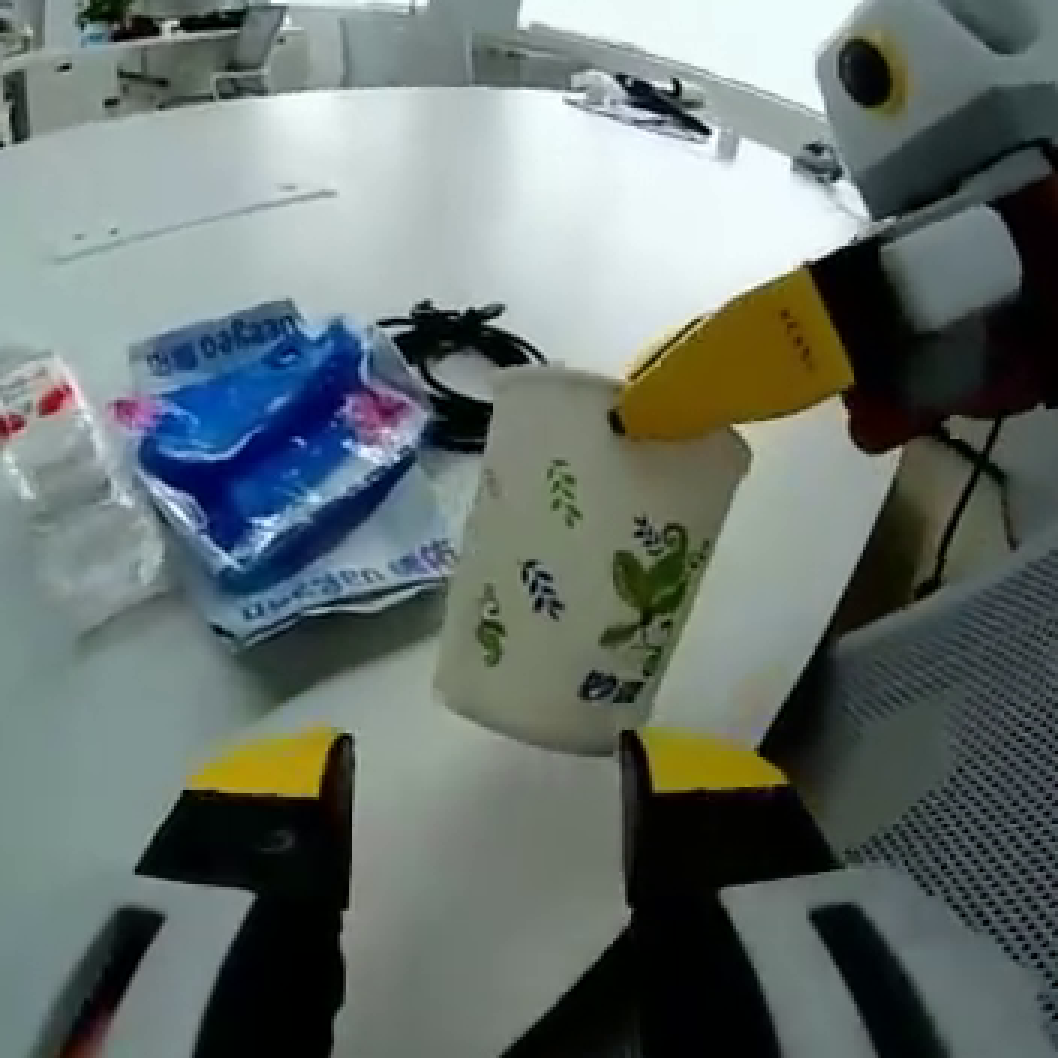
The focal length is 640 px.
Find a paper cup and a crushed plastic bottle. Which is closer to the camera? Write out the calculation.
Paper cup: pixel (593, 524), depth ≈ 13.1 cm
Crushed plastic bottle: pixel (91, 521), depth ≈ 20.5 cm
Compare the depths: 13.1 < 20.5
Closer: paper cup
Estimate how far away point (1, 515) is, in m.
0.232
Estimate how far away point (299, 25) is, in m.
2.937
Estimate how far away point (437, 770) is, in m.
0.195
